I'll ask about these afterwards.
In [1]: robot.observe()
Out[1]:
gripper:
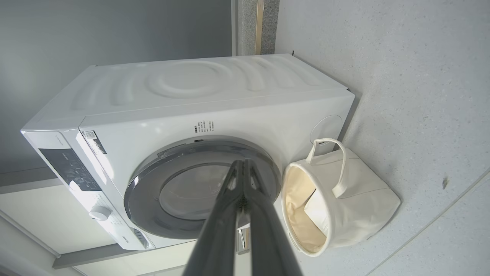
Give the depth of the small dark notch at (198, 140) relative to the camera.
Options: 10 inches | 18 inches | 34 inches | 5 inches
18 inches
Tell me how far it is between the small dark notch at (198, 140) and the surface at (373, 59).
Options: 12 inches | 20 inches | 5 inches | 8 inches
20 inches
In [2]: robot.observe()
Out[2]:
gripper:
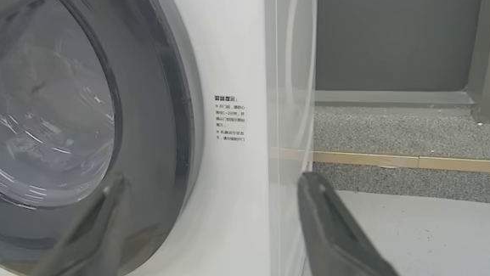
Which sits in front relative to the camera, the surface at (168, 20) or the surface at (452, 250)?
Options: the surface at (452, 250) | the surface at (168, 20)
the surface at (168, 20)
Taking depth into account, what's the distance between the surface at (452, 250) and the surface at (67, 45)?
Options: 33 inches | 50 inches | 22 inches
33 inches
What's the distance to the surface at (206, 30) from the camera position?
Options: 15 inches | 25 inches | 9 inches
15 inches
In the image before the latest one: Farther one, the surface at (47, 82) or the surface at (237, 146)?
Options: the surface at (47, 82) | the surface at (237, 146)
the surface at (47, 82)
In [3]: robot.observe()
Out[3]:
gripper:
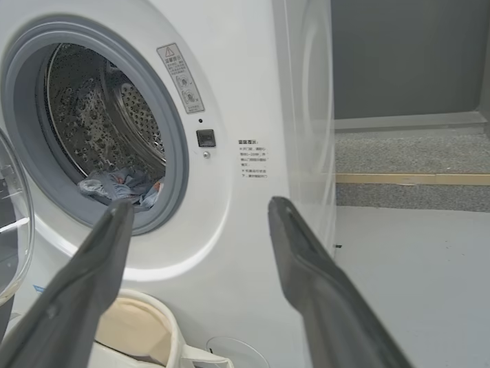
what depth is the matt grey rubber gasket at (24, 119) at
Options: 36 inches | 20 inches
20 inches
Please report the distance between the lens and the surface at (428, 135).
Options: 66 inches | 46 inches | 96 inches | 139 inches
46 inches
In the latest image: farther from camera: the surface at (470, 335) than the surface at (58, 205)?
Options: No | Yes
Yes
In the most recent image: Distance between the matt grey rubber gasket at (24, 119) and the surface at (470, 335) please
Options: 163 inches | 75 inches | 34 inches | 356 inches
34 inches
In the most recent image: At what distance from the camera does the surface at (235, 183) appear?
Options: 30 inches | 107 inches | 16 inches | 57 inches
16 inches
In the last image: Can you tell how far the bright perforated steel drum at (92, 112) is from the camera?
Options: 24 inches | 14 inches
24 inches
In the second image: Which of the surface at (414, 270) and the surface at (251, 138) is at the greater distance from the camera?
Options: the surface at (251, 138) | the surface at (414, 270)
the surface at (414, 270)
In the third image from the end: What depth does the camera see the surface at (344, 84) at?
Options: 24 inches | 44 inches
24 inches
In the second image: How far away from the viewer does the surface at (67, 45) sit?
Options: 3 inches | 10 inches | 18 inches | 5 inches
18 inches
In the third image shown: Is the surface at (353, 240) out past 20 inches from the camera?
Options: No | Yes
Yes
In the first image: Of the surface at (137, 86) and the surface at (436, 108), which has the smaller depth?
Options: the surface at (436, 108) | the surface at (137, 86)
the surface at (436, 108)
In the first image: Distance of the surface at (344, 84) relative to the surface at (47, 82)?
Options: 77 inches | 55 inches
55 inches
